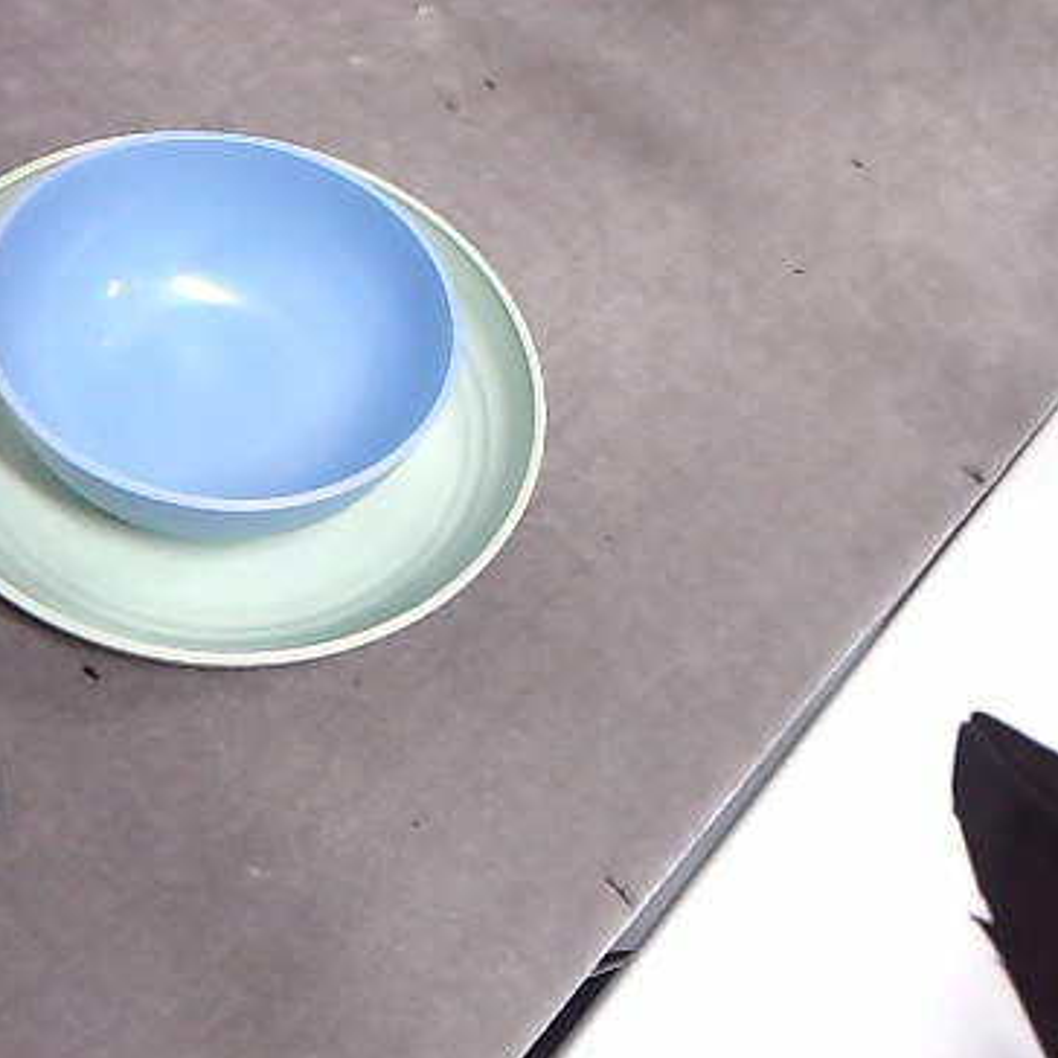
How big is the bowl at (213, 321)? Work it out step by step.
Actual size: about 13.4 cm
Edge pixels: (72, 161), (358, 494)
Size in pixels = sqrt((358 - 72)^2 + (494 - 161)^2) = 439 px
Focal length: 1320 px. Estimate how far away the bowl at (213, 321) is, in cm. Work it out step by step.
Depth = focal length * actual size / size in pixels = 1320 * 13.4 / 439 = 40.3 cm
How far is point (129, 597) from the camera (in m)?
0.381
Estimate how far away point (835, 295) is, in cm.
52.6
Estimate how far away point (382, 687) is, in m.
0.387
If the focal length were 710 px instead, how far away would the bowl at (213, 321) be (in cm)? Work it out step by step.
Depth = focal length * actual size / size in pixels = 710 * 13.4 / 439 = 21.7 cm
